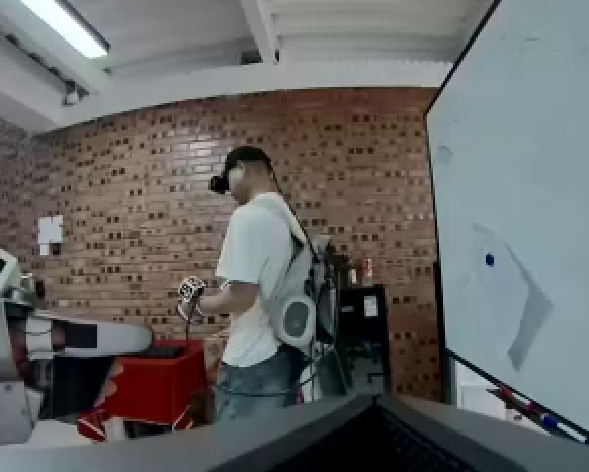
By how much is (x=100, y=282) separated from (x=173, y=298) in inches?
21.92

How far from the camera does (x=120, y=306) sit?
1945mm

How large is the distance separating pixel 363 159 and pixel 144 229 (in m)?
1.44

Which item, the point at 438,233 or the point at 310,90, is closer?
the point at 438,233

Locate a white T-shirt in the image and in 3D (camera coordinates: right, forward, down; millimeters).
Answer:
[262,276], at (-108, 1021, 132)

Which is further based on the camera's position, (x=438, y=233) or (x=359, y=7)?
(x=359, y=7)

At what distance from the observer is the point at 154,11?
1620 millimetres

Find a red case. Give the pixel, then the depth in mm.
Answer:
(154,379), 1287 mm

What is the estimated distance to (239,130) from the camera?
6.327 feet

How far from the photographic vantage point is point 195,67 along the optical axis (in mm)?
2067

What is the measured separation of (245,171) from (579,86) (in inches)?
41.88

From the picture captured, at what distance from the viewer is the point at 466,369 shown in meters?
1.30

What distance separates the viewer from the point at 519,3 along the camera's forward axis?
1.350 ft

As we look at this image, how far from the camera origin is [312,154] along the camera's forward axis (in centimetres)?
186.3

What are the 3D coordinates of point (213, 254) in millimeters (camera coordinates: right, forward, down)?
(-490, 1888, 107)

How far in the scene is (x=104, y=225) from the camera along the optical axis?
1994 mm

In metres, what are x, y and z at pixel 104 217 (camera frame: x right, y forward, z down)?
(-1.273, 1.997, -0.126)

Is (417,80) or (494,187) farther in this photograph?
(417,80)

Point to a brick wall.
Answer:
[122, 191]

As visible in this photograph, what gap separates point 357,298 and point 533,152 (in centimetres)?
110.6
